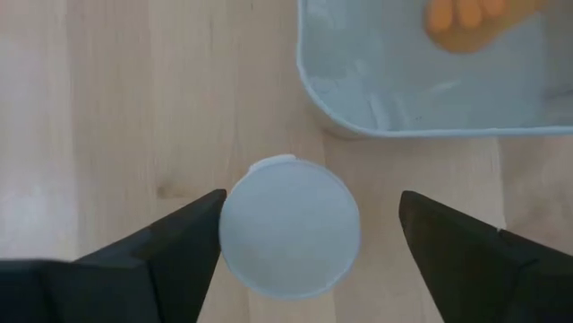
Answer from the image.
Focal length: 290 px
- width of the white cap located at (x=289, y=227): 4.3 centimeters.
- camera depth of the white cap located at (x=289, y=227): 8.8 centimeters.
